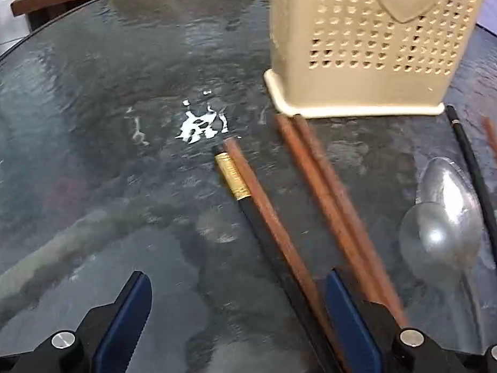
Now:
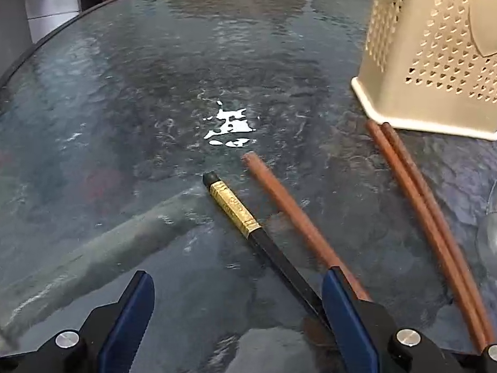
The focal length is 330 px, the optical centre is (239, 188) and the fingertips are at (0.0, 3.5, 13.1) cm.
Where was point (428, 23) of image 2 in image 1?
out of view
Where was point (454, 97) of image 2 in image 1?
[375, 73]
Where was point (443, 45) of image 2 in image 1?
[346, 19]
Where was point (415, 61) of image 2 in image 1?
[315, 41]
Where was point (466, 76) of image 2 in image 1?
[384, 48]
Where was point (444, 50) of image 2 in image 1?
[349, 24]
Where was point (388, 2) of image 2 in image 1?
out of view
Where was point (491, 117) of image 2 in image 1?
[431, 89]
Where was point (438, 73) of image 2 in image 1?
[348, 51]
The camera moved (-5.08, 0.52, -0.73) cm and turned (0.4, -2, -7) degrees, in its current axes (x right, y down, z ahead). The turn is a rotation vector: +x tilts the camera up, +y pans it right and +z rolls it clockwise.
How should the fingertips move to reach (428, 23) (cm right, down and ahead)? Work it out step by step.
Match in image 1: out of view, so can't triangulate
Depth by eye ≈ 15.0 cm
Right of the camera ≈ 10.9 cm
Down from the camera ≈ -9.5 cm
From the fingertips = (right, down, depth) - fingertips = (10.9, -9.5, 15.0) - (0.0, 3.5, 13.1) = (10.9, -13.0, 1.9) cm
Between the fingers? no
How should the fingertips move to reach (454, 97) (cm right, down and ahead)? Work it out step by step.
Match in image 1: (375, 73)
Lens distortion: too large to triangulate
Depth by eye ≈ 18.8 cm
Right of the camera ≈ 14.9 cm
Down from the camera ≈ -6.4 cm
From the fingertips = (right, down, depth) - fingertips = (14.9, -6.4, 18.8) - (0.0, 3.5, 13.1) = (14.9, -9.9, 5.7) cm
Between the fingers? no
